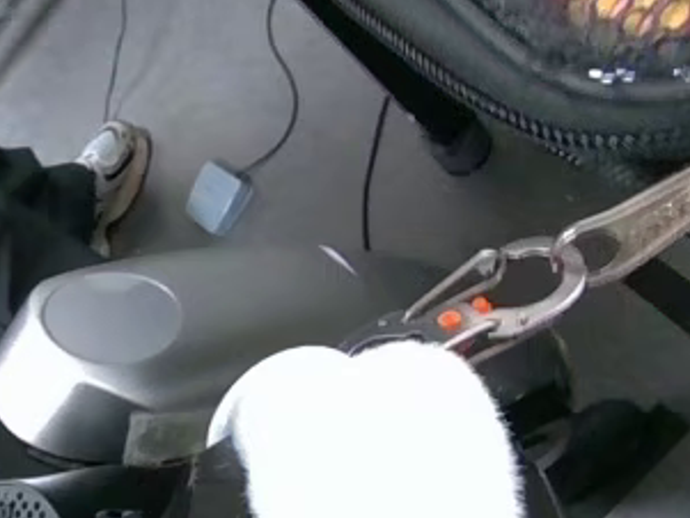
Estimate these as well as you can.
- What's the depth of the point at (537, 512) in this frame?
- around 3.0 inches
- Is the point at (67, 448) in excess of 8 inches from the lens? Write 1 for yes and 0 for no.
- 1
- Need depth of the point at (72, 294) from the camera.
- around 13.7 inches
